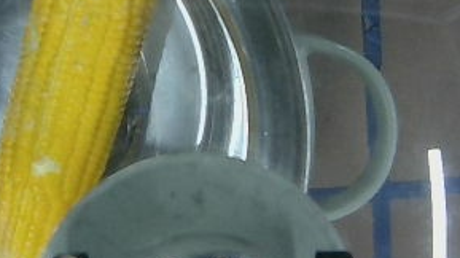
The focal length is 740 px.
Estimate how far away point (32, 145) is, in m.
0.301
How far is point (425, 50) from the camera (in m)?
0.398
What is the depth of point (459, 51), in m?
0.399
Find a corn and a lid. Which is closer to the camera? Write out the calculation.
Corn: at (70, 107), depth ≈ 29.9 cm
Lid: at (432, 42), depth ≈ 39.8 cm
Depths: 29.9 < 39.8
Closer to the camera: corn
